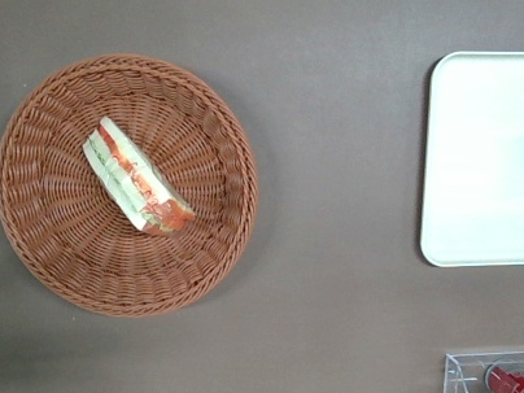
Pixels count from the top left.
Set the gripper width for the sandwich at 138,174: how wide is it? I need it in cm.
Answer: I'd estimate 5.4 cm.
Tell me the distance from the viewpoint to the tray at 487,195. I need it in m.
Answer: 0.645 m, roughly.
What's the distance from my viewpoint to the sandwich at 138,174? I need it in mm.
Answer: Approximately 514 mm.
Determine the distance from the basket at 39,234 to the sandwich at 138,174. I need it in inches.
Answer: Around 6.5 in, point to point.
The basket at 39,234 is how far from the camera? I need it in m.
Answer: Depth: 0.592 m.
